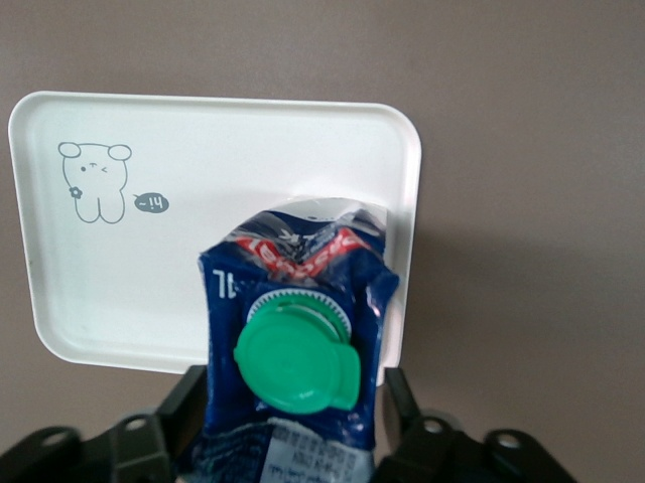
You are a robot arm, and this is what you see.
Of the dark-blue milk at x=291, y=332 and point x=454, y=264, which sits deeper in the scene? -> Point x=454, y=264
What's the length of the vector from the dark-blue milk at x=291, y=332 to the tray at x=151, y=277? Roughly is fine. -> 0.25 metres
Which sits in front relative to the camera, point x=177, y=449 or the tray at x=151, y=277? -> Point x=177, y=449
In terms of distance to the camera, which is greater: point x=337, y=426 or point x=235, y=84? -> Point x=235, y=84
Can you estimate how far point x=235, y=84 is from point x=228, y=355? Roughly is fine. -> 0.22 metres
